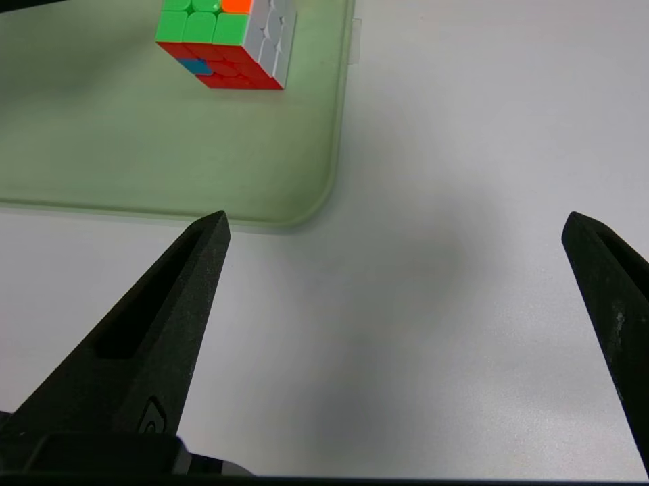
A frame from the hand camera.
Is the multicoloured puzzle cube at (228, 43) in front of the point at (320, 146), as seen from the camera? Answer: Yes
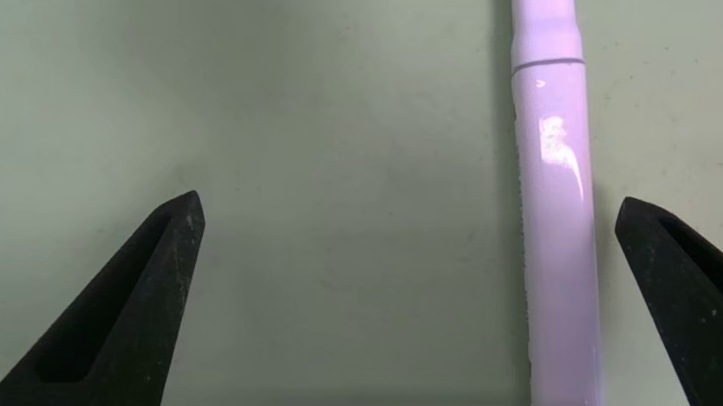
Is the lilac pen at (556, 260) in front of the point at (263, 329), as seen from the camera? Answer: Yes
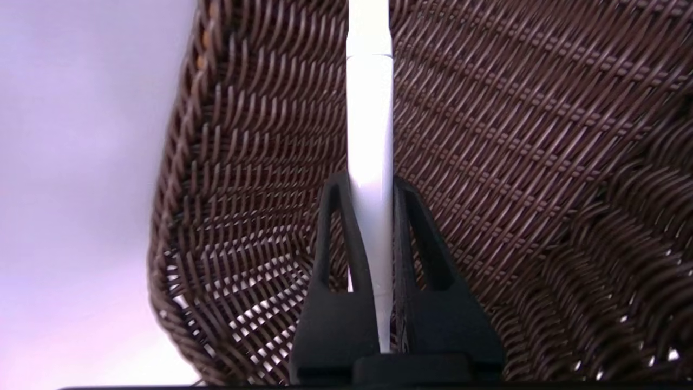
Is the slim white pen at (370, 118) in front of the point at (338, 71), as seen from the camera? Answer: Yes
